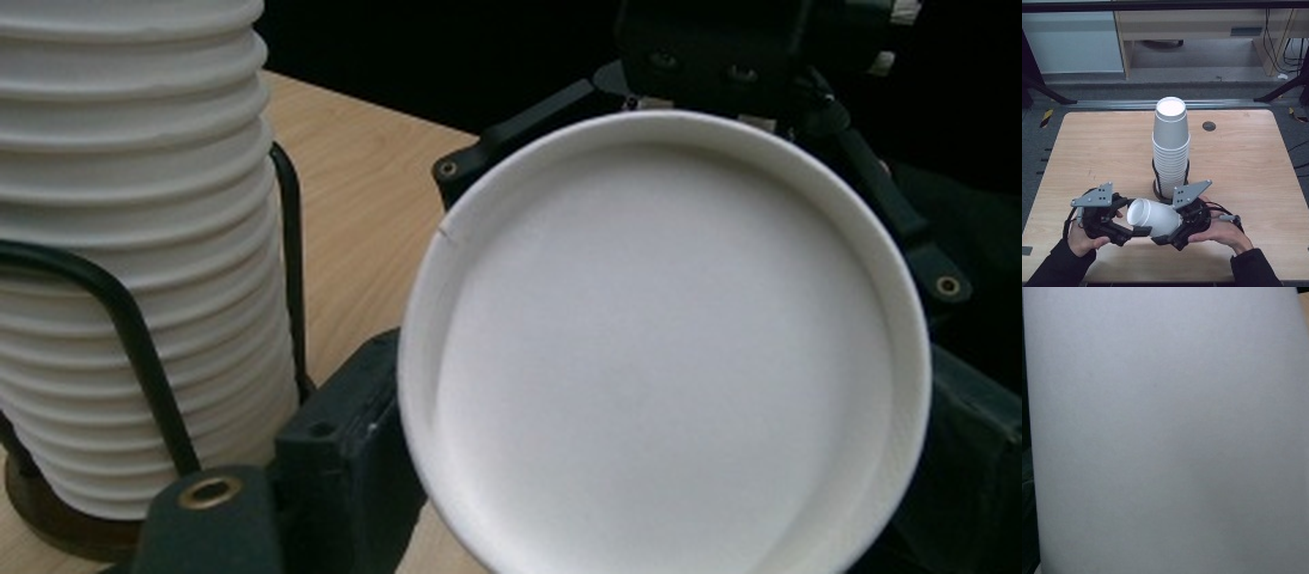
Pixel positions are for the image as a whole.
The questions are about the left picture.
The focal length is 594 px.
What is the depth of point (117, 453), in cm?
18.7
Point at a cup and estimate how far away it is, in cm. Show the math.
Pixel: (663, 367)
Opposite edges: (398, 373), (930, 373)
Size in pixels = 930 - 398 = 532 px
Real size ≈ 6.3 cm
Depth = focal length · real size / size in pixels = 594 · 6.3 / 532 = 7.0 cm
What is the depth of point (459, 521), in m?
0.070
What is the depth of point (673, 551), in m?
0.072
